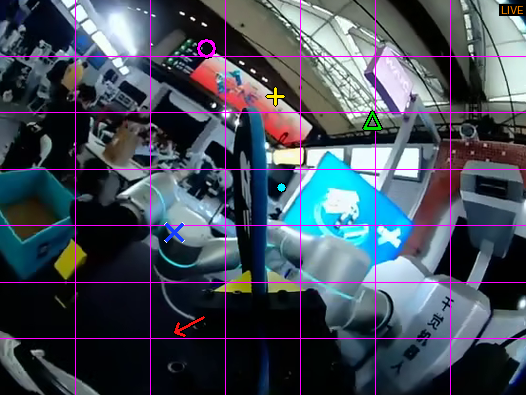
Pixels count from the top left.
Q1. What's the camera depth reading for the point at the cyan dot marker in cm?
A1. approximately 609 centimetres

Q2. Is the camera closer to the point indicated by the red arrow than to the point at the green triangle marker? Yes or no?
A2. yes

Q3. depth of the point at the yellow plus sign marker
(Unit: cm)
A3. approximately 650 centimetres

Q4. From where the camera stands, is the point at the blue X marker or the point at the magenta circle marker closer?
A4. the point at the blue X marker

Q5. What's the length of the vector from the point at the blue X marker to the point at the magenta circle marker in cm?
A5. approximately 774 centimetres

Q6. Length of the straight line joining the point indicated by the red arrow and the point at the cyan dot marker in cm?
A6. approximately 569 centimetres

